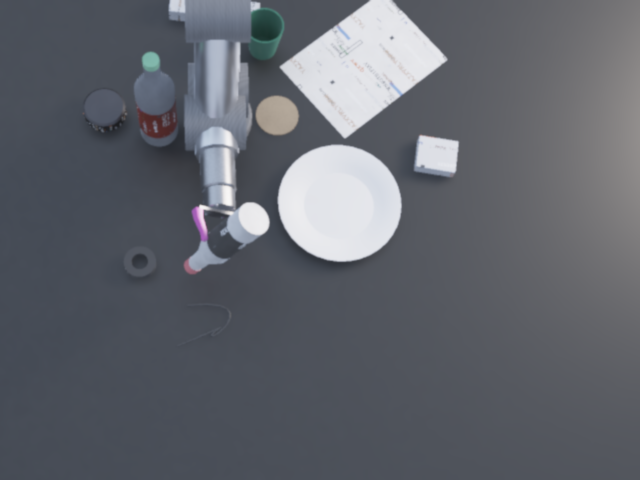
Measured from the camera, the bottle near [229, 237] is one hundred eighty-five centimetres away.
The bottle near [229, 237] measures six centimetres across.
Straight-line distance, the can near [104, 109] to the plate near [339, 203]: fifty-one centimetres.
